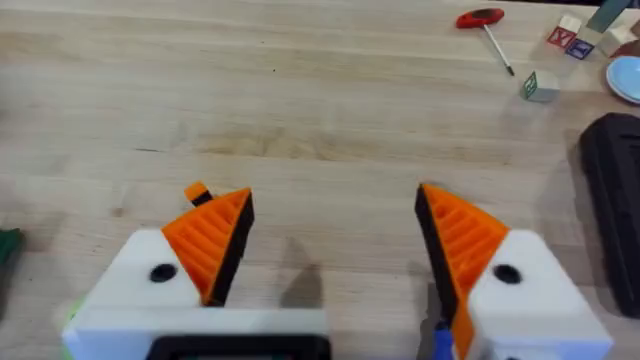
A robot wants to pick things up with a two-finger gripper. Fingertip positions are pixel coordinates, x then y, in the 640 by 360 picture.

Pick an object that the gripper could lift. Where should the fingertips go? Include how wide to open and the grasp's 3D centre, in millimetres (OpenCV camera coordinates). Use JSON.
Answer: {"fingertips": [[518, 78], [559, 103]], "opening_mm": 64, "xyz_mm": [302, -119, 515]}

